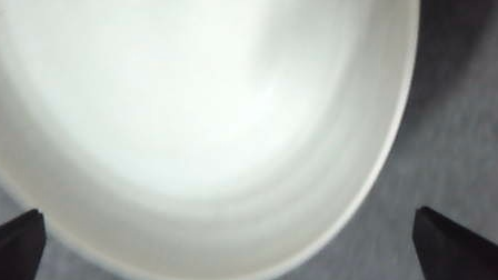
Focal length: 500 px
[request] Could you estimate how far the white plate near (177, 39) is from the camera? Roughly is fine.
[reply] 189 mm
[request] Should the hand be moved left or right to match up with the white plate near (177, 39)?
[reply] left
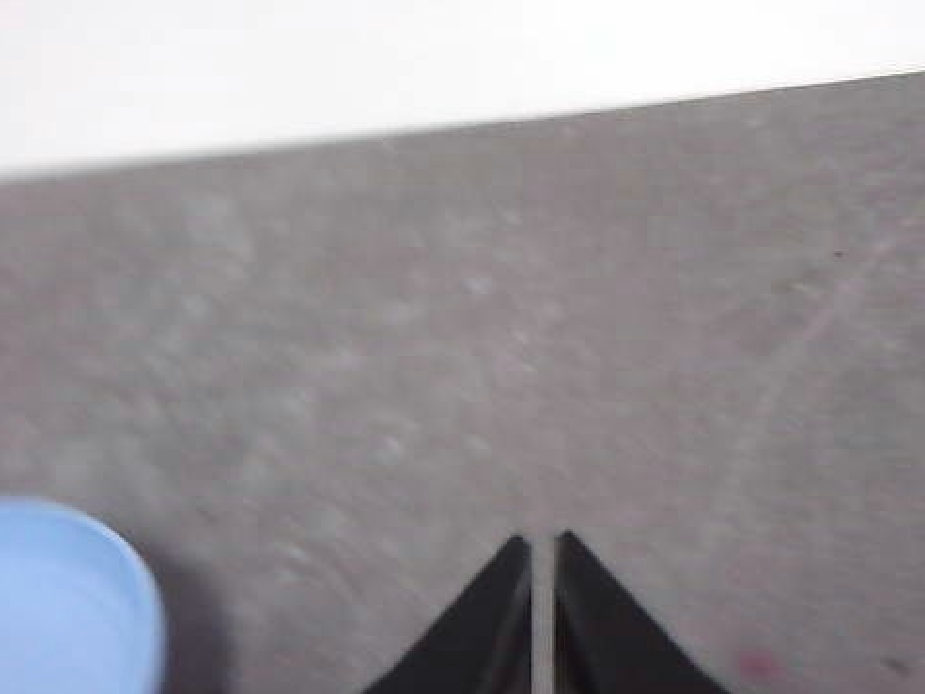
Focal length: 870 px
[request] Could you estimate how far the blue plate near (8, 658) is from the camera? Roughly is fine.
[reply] 281 mm
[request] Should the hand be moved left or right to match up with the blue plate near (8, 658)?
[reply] left
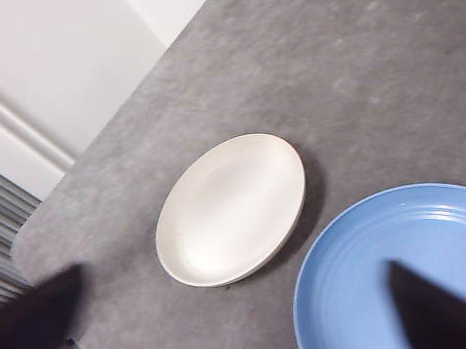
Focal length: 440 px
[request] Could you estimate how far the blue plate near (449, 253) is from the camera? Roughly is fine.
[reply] 350 mm
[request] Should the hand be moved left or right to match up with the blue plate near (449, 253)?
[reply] right
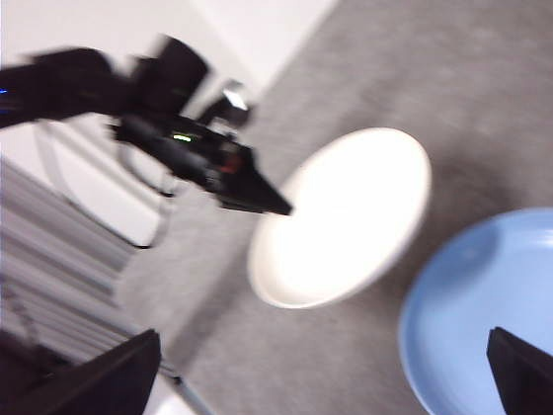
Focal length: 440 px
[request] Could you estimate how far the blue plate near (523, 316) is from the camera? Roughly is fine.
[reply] 350 mm
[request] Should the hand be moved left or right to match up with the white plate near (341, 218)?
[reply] right
